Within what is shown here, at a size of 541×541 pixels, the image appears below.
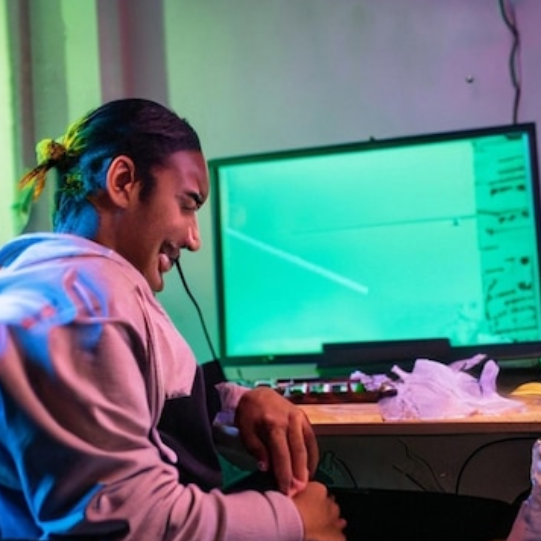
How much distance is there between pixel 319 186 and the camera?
1818 millimetres

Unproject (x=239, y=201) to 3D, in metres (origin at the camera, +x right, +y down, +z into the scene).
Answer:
(-0.07, -0.15, 1.88)

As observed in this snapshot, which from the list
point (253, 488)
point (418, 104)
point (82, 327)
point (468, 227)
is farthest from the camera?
point (418, 104)

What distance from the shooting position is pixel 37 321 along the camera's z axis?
2.69ft

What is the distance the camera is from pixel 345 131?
2092 millimetres

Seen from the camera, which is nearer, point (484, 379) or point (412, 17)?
point (484, 379)

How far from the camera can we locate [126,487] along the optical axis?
2.62 ft

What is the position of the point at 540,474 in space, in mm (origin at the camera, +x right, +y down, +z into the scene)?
(380, 288, 1143)

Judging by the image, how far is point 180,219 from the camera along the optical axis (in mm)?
1123

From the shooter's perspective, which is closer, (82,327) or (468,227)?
(82,327)

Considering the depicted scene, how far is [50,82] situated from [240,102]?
47 cm

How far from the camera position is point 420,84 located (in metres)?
2.04

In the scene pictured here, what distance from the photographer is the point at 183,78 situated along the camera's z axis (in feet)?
7.33

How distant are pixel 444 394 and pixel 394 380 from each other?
0.56 feet

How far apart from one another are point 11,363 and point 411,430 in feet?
2.20

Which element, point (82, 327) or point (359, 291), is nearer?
point (82, 327)

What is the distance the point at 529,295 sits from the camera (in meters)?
1.65

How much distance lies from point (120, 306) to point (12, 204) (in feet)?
3.58

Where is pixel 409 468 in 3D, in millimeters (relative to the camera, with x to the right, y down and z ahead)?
(329, 470, 1946)

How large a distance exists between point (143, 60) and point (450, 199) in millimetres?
989

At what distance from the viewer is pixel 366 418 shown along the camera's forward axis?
132 centimetres

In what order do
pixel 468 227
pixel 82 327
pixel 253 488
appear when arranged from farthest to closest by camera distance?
pixel 468 227, pixel 253 488, pixel 82 327

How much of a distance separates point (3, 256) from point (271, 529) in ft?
1.58
